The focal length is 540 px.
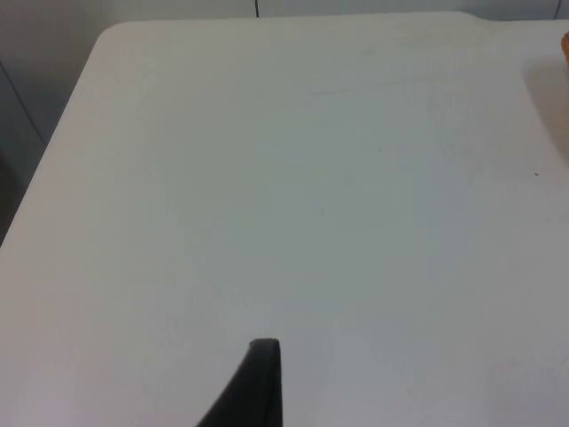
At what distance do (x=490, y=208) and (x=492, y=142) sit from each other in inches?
3.66

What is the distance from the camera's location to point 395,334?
43.1cm

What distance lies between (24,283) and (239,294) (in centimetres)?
18.7

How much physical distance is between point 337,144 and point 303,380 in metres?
0.265

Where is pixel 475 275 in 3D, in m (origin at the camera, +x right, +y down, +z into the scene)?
(0.159, 0.044, 0.466)

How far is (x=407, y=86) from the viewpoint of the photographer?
636 millimetres

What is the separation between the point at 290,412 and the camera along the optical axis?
393mm

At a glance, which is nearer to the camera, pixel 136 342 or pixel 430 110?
pixel 136 342

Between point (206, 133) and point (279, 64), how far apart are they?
0.488 feet

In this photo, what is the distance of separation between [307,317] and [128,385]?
14.6 centimetres

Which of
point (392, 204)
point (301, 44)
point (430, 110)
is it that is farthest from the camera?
point (301, 44)

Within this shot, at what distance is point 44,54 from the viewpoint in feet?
2.653

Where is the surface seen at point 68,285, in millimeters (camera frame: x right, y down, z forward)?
(-189, 53, 471)

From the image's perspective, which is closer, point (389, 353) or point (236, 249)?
point (389, 353)

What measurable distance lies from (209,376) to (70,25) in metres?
0.585

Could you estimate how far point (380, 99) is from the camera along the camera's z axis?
62.3 centimetres

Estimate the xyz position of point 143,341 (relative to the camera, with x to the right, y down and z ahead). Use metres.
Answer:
(-0.114, 0.093, 0.433)

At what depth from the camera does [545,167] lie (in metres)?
0.544

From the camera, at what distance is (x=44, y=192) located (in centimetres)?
54.5

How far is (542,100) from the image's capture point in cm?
60.9

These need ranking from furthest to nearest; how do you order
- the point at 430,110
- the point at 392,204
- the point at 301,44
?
the point at 301,44 → the point at 430,110 → the point at 392,204

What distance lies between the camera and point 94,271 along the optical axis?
0.479m
